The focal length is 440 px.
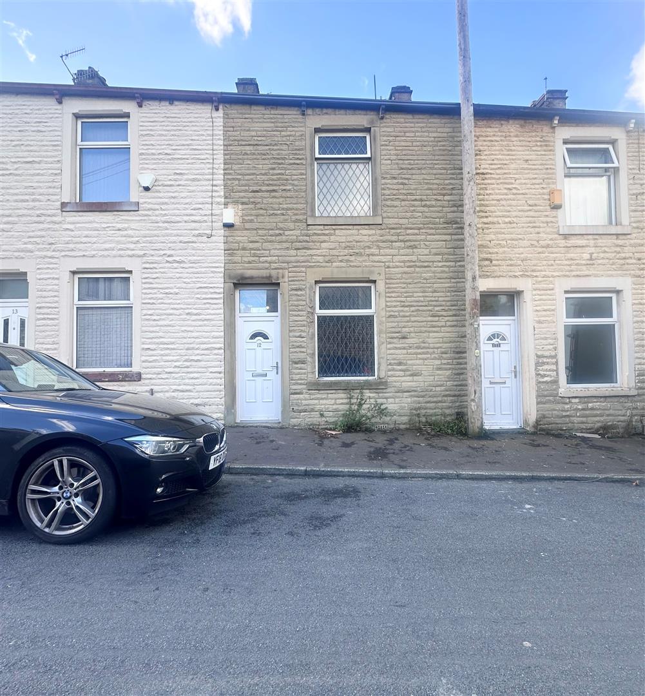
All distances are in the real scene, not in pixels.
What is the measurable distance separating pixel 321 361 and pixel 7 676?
21.6 feet

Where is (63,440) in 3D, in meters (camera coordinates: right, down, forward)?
(-2.05, 0.73, 3.49)

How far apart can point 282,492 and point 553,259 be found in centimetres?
691

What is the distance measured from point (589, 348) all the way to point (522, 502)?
5280 mm

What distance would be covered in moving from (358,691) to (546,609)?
1.41m

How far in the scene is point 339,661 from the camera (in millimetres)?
2213

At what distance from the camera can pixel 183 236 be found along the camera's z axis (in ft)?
27.0

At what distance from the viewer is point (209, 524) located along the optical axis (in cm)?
389

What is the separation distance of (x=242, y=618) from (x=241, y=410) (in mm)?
5784

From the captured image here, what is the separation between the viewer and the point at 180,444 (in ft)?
12.1

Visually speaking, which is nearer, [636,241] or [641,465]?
[641,465]

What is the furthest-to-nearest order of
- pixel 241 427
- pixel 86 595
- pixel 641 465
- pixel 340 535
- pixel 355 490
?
pixel 241 427
pixel 641 465
pixel 355 490
pixel 340 535
pixel 86 595

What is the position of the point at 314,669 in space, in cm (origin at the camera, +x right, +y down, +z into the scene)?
(-4, 157, 216)

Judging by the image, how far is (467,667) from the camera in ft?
7.16

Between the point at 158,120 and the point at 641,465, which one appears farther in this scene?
the point at 158,120

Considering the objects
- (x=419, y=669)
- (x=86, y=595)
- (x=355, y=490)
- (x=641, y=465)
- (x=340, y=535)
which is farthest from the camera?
(x=641, y=465)

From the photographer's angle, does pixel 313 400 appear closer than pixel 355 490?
No

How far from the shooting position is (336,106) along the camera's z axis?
8406mm

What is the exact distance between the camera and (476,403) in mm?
7637

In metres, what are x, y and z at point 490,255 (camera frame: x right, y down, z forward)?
(3.22, -1.77, 8.42)

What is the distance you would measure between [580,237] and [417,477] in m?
6.10

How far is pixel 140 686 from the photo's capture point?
2.02 meters

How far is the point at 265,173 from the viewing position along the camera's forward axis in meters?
8.36
